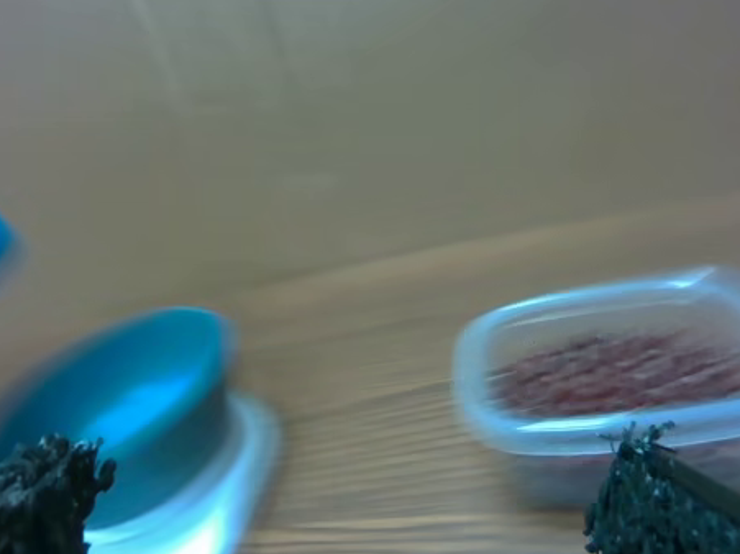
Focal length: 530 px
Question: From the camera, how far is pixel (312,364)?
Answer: About 0.481 meters.

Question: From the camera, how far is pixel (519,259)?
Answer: About 0.540 meters.

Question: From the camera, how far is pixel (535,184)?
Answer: About 0.590 meters.

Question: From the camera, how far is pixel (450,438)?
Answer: About 0.353 meters.

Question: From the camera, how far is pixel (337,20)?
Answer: About 0.542 meters.

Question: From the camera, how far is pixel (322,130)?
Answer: About 0.594 meters.

